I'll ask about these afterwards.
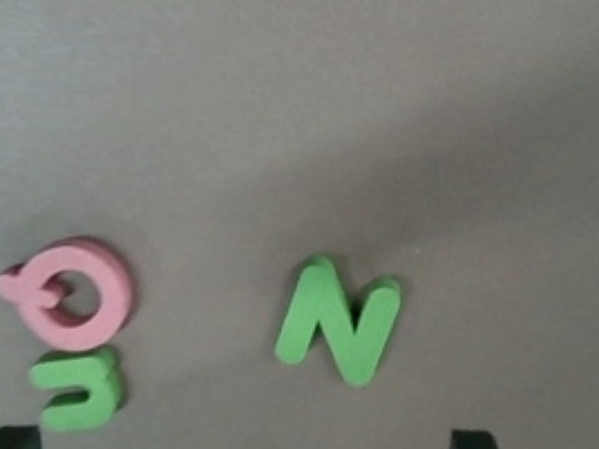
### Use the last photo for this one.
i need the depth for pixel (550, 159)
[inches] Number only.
9.5

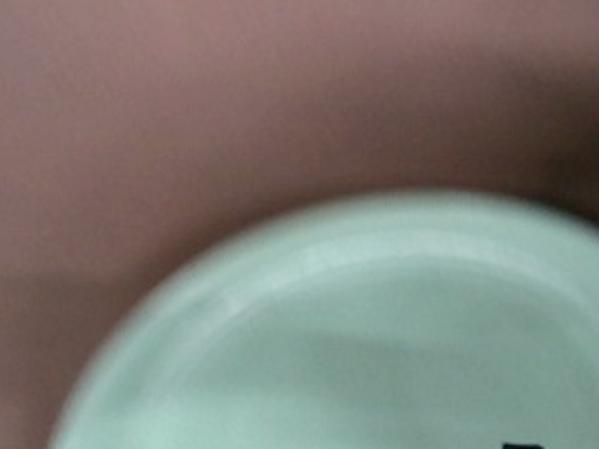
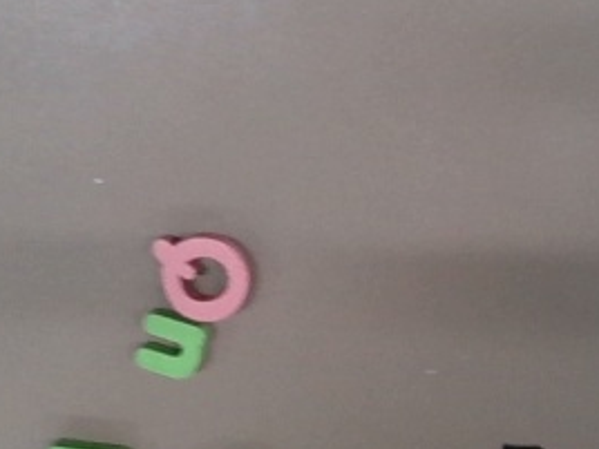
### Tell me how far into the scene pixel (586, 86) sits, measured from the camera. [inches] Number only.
11.8

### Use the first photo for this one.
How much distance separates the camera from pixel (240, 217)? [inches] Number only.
9.9

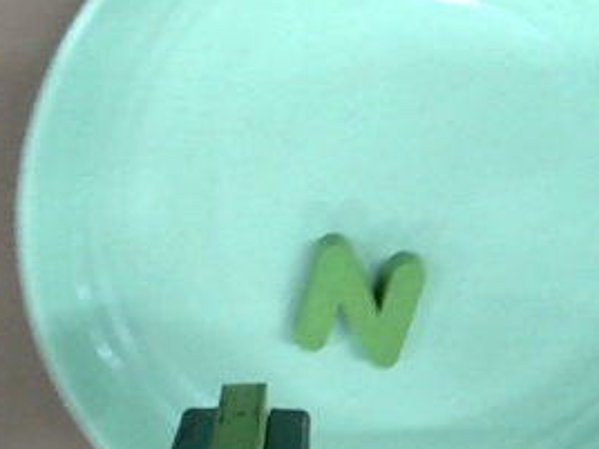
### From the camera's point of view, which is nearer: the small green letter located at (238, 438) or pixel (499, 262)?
small green letter located at (238, 438)

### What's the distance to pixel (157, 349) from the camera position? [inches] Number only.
9.2

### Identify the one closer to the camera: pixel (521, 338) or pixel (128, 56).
pixel (128, 56)

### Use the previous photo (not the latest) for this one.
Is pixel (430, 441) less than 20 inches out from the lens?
yes

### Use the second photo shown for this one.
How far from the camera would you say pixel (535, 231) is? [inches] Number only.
8.6

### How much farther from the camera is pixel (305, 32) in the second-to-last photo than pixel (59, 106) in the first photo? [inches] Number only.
2.4

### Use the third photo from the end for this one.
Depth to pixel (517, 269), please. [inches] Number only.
9.3

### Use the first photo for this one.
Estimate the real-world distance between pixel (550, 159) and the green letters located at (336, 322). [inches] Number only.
3.0

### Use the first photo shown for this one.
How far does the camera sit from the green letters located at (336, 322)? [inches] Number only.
9.9

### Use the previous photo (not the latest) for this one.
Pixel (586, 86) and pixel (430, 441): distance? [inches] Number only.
5.7

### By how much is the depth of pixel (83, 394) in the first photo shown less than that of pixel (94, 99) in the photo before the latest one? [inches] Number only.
2.0

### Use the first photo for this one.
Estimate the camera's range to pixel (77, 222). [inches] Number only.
10.1

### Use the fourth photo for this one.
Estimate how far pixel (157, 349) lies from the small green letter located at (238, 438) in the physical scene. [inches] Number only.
3.6

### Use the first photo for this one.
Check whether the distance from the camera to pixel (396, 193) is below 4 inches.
no

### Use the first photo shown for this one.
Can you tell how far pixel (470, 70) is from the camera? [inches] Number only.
9.3

